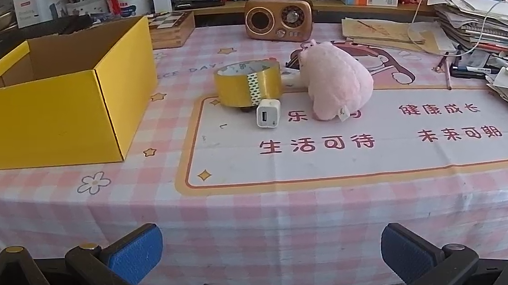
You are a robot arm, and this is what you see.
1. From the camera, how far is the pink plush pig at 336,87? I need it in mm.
388 mm
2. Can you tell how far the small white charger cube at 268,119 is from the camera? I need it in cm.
40.5 cm
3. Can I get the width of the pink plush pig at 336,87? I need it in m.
0.075 m
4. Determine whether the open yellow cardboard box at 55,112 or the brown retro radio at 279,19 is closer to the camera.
the open yellow cardboard box
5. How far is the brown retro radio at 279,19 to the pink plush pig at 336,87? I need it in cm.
32.0 cm
